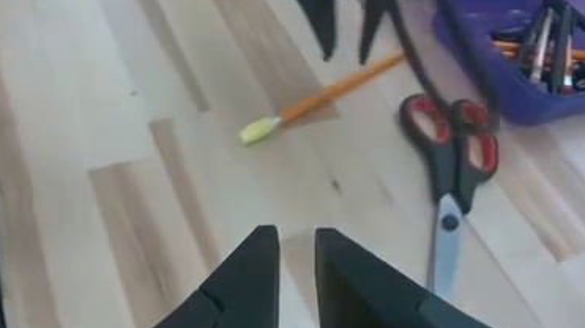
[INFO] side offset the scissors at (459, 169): right: 13.0 centimetres
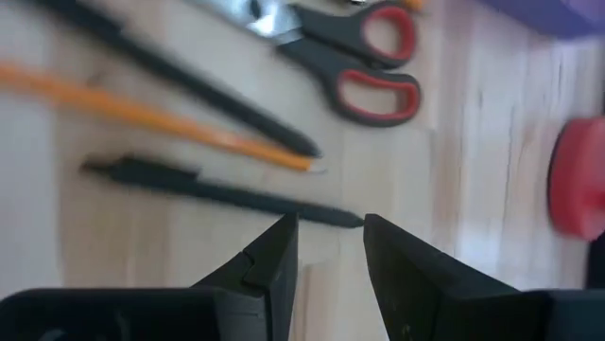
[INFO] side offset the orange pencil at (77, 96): left: 9.2 centimetres
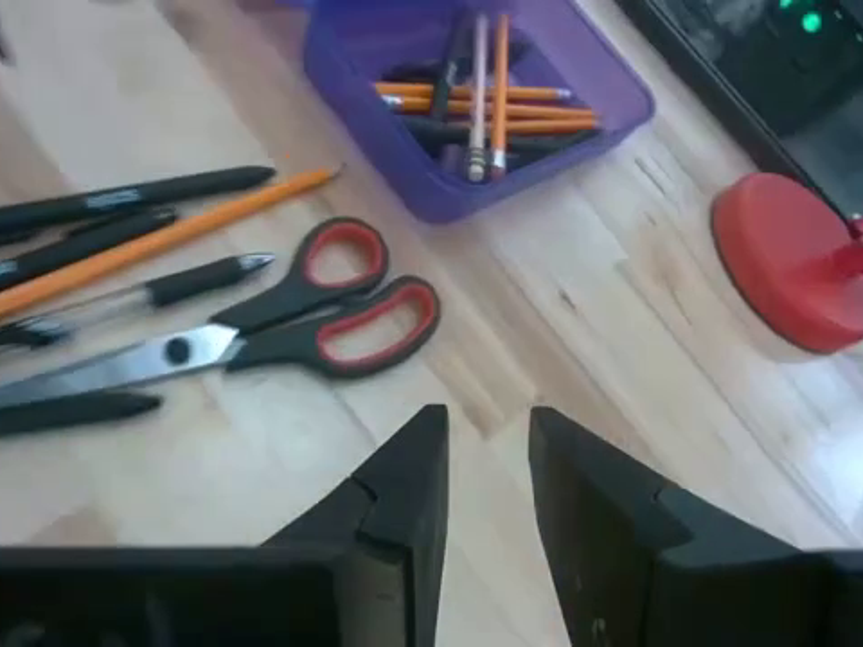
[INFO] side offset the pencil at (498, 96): right: 2.4 centimetres
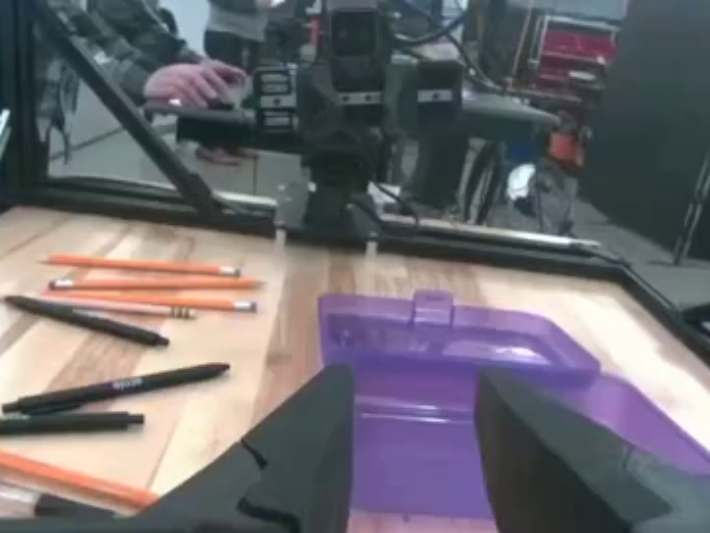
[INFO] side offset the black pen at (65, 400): left: 19.2 centimetres
